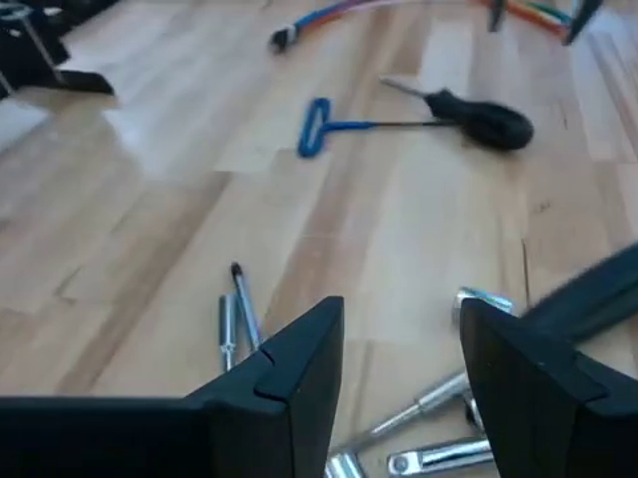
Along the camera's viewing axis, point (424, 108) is 13.7 in out.
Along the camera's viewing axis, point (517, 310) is 8.2 in out.
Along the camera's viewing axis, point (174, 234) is 11.2 in out.
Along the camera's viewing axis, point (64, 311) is 10.0 in out.
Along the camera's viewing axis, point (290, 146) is 13.2 in out.
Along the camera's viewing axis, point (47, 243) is 11.7 in out.
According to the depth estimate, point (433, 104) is 12.9 in from the camera.
